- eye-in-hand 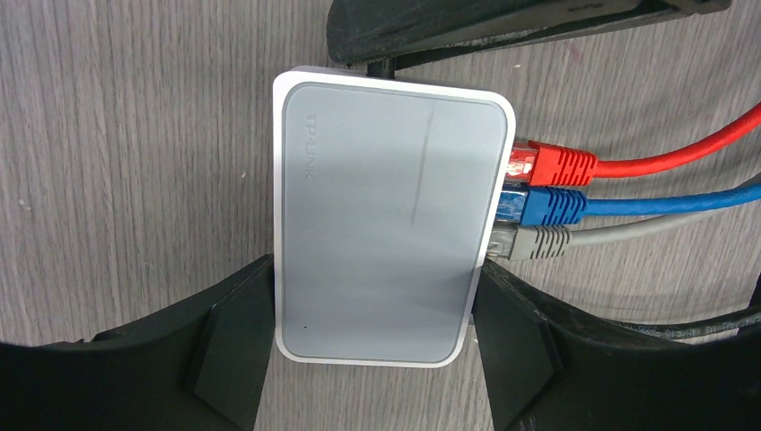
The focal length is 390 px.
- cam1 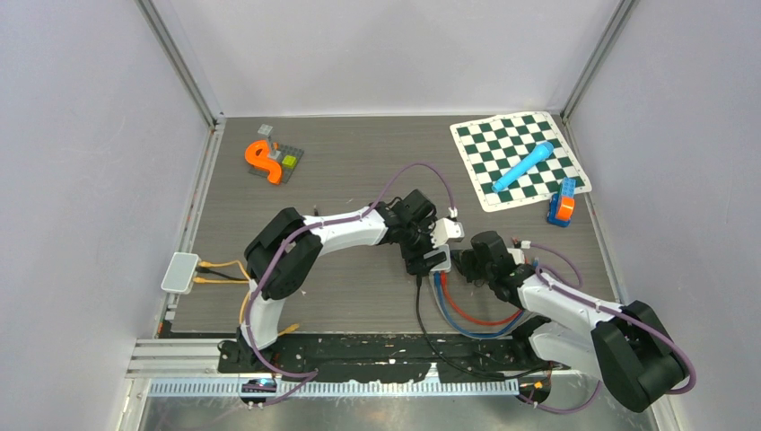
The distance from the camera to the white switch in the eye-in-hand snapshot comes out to 122 millimeters.
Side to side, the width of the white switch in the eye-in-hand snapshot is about 70 millimeters.
